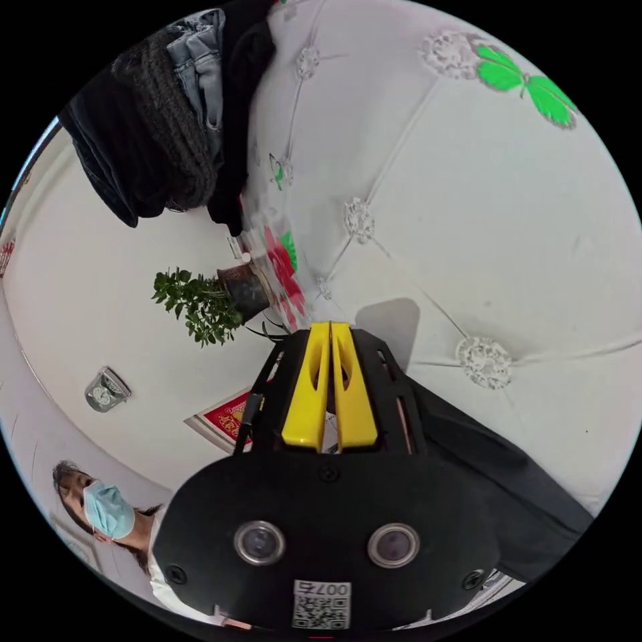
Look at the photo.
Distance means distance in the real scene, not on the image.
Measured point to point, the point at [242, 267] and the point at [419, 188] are 134.4 centimetres apart.
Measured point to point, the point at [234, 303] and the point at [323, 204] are 96.7 centimetres apart.
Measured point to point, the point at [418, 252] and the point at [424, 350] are 13.1 centimetres apart.
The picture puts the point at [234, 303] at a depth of 107.3 centimetres.
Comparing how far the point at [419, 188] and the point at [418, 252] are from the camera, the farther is the point at [418, 252].
